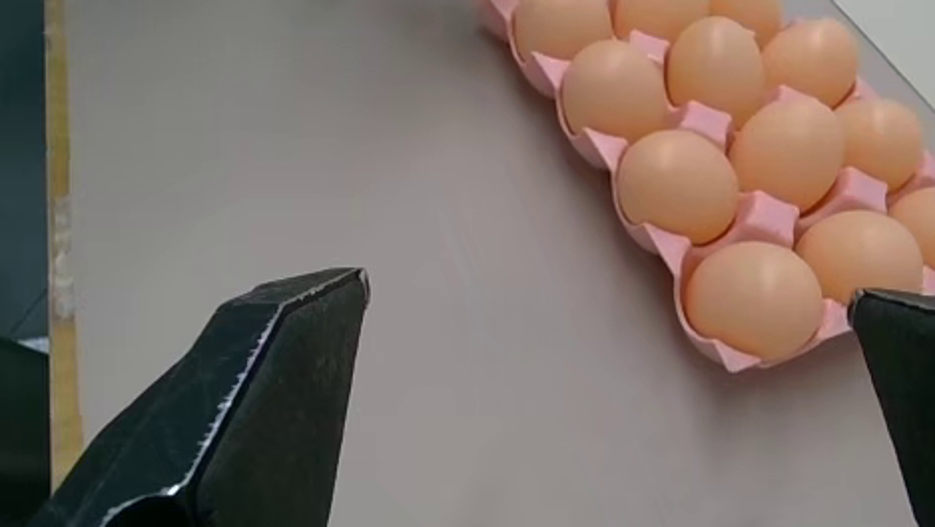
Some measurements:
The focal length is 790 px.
- the egg at pixel (752,296) real width: 41mm
